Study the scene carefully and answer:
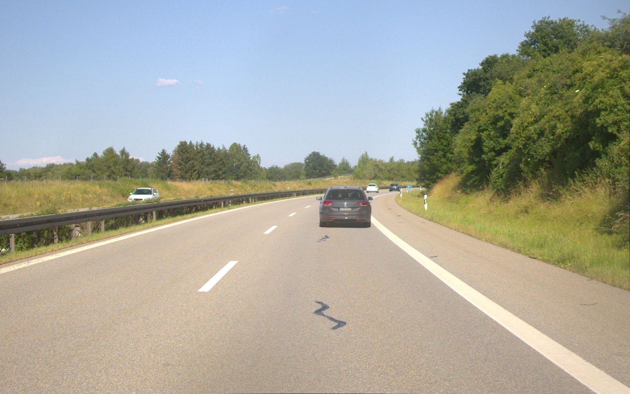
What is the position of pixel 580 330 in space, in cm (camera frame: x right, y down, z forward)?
(283, 144, 1192)

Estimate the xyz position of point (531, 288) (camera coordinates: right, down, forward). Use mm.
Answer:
(3220, 1396, 16558)

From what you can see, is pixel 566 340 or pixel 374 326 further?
pixel 374 326

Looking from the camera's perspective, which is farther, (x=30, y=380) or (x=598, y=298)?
(x=598, y=298)

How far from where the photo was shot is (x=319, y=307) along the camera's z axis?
13840 millimetres

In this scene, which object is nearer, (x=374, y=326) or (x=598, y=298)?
(x=374, y=326)

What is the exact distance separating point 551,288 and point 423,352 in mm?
6833

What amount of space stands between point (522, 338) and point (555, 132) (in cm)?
3994

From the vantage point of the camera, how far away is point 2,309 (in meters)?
13.3

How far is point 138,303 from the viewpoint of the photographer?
14.0 meters

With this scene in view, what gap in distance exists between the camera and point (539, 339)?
36.8 feet

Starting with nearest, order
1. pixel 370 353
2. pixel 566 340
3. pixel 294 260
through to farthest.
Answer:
pixel 370 353 < pixel 566 340 < pixel 294 260

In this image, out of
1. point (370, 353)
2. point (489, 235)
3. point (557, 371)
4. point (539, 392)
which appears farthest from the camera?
point (489, 235)

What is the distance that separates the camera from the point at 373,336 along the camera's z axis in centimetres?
1122

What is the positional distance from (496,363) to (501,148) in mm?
54243

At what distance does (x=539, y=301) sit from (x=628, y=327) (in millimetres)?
2543

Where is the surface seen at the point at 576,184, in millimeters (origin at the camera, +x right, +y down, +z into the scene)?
(9968, -340, 42517)

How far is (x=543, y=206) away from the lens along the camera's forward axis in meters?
43.2

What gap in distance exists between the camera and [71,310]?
13.3 metres

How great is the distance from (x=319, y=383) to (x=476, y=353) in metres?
2.10

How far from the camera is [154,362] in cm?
950

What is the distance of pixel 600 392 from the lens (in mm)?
8365

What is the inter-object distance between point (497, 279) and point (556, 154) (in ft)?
106
